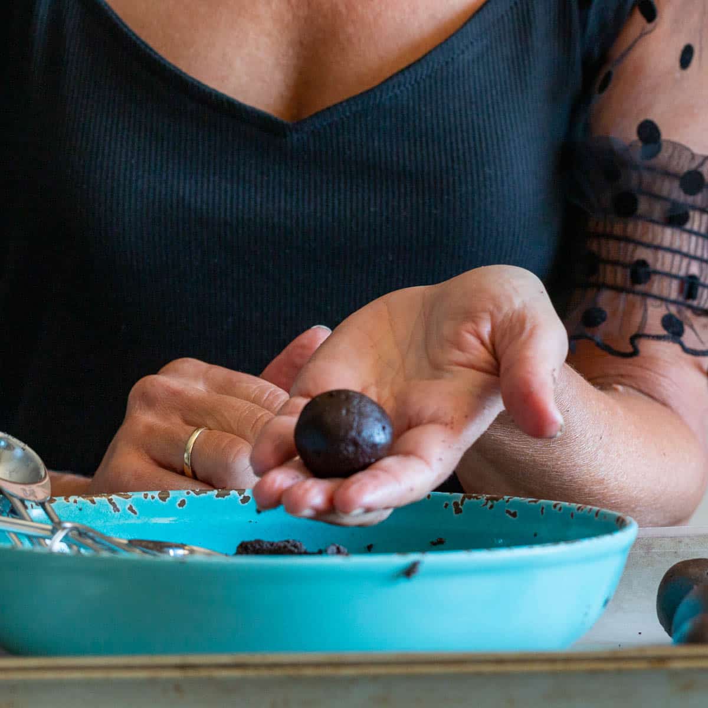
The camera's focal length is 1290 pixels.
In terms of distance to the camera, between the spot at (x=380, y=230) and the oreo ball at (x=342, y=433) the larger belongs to the spot at (x=380, y=230).
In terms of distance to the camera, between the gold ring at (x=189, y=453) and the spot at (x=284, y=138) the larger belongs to the spot at (x=284, y=138).
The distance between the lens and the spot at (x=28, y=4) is 72.9 cm.
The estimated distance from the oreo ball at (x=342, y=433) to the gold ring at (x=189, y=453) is 16.0 cm.
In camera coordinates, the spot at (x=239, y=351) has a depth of 73.3 cm.
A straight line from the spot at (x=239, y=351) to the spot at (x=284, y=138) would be 12.4 cm long.
